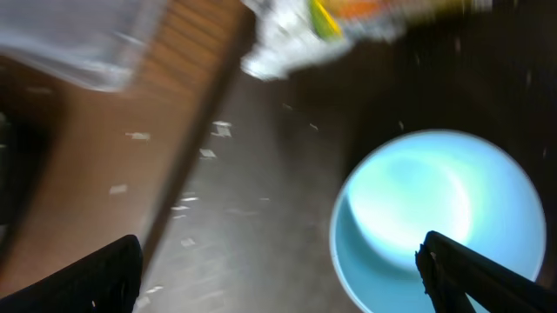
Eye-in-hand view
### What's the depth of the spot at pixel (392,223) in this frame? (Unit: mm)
The camera is 210 mm from the spot at pixel (392,223).

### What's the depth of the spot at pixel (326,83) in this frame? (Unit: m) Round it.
It's 0.21 m away.

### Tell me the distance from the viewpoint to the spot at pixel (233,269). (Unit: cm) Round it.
22 cm.

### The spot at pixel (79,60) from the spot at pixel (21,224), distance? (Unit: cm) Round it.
I'd say 14 cm.

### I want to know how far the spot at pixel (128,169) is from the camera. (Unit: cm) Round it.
Depth: 22 cm.

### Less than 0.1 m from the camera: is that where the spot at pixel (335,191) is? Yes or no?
no

